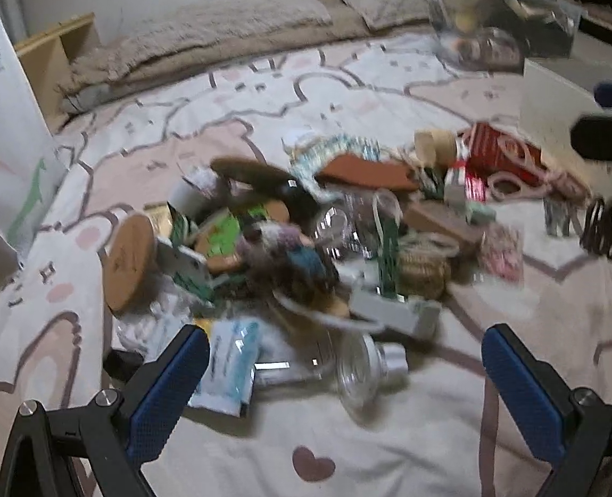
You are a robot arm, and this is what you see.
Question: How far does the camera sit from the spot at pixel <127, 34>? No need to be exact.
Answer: 726mm

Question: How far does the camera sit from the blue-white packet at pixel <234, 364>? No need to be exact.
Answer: 202mm

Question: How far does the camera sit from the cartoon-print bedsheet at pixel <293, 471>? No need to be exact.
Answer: 173mm

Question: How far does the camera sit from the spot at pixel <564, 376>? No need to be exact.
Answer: 170mm

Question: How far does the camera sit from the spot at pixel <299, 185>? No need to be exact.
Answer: 313mm

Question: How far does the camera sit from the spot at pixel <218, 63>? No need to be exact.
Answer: 781mm

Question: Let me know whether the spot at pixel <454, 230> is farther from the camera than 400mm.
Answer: No

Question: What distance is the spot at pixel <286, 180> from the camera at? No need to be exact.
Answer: 315mm

